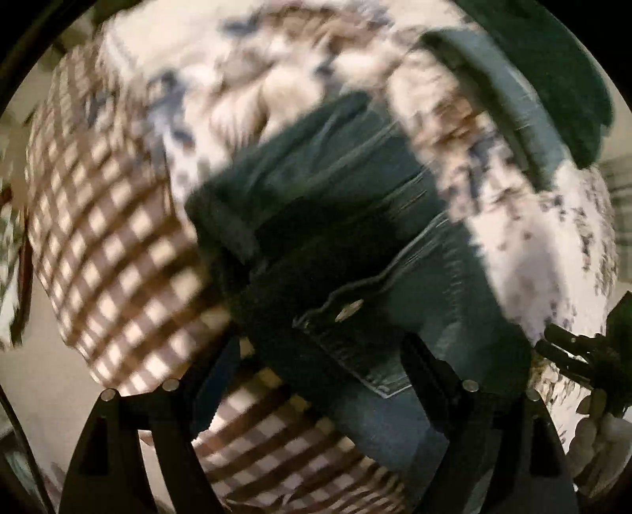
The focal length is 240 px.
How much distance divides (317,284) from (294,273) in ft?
0.046

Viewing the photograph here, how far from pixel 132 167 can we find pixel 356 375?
20.0 cm

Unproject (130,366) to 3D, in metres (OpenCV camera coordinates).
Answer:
(-0.121, 0.065, 0.113)

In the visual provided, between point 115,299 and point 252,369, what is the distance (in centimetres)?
10.0

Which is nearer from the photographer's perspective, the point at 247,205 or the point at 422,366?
the point at 422,366

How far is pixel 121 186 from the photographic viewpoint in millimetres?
116

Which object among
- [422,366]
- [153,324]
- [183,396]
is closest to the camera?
[183,396]

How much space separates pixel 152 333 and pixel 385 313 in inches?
5.69

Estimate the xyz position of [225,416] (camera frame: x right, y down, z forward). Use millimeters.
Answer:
(-57, 94, 122)

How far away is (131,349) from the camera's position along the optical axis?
11.5cm

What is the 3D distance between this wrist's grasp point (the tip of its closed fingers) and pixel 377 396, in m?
0.062

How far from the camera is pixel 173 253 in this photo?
0.125m

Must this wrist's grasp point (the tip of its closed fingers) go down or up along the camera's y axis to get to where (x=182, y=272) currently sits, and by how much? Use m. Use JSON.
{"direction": "up", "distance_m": 0.032}

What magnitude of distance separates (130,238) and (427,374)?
0.176 meters

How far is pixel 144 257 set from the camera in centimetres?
12.1

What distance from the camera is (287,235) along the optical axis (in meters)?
0.130

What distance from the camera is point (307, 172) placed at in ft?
0.431

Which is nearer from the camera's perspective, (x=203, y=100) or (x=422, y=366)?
(x=422, y=366)

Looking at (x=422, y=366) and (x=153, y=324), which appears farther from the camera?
(x=153, y=324)

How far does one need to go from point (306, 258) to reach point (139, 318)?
11.2 cm

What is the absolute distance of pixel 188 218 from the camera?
0.418ft

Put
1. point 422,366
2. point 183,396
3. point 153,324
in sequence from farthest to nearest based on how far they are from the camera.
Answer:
1. point 153,324
2. point 422,366
3. point 183,396

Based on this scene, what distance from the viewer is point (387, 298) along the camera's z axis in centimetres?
14.0

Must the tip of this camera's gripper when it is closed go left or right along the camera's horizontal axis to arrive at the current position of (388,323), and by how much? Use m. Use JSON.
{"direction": "right", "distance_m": 0.043}

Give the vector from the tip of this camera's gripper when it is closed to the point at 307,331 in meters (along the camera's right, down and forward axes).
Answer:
(-0.005, 0.001, 0.001)

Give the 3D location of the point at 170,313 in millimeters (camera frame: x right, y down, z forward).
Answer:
(-87, 28, 123)

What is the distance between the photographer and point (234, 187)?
5.06 inches
